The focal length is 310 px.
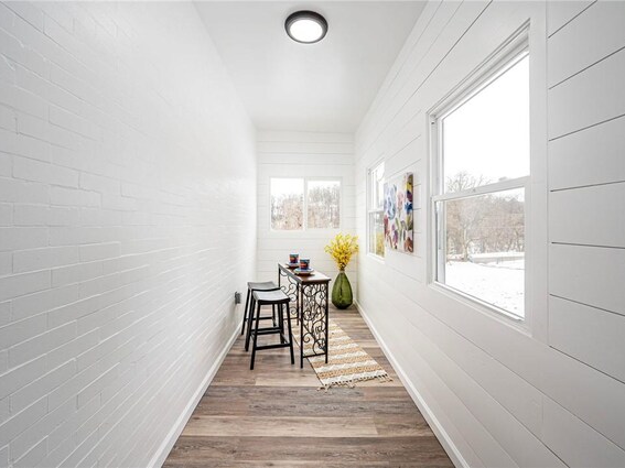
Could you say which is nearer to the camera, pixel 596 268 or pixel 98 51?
pixel 596 268

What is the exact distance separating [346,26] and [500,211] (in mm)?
1801

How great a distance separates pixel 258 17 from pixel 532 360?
2.53 metres

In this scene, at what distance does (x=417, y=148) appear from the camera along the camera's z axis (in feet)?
7.36

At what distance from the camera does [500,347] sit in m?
1.31

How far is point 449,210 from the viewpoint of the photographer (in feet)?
6.22

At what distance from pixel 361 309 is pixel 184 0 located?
3862 mm

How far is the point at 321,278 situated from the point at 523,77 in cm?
215

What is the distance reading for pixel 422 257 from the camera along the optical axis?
214 centimetres

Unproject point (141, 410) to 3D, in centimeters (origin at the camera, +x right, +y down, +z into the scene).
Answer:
(-79, 81, 143)

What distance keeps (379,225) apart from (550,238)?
2714 millimetres

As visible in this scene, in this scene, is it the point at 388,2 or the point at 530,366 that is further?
the point at 388,2

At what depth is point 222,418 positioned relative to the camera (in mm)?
2026

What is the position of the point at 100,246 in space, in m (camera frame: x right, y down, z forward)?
(-0.77, 0.04, 1.13)

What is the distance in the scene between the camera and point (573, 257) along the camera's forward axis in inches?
38.4

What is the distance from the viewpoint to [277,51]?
8.63 ft

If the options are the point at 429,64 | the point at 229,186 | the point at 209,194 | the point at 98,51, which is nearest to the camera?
the point at 98,51

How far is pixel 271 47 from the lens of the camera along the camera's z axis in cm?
258

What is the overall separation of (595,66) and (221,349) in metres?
2.91

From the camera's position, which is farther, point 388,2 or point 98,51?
point 388,2

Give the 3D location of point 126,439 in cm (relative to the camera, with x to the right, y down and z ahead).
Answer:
(-78, 86, 130)

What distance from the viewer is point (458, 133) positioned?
6.01 ft

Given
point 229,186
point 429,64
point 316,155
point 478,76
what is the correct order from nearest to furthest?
point 478,76, point 429,64, point 229,186, point 316,155
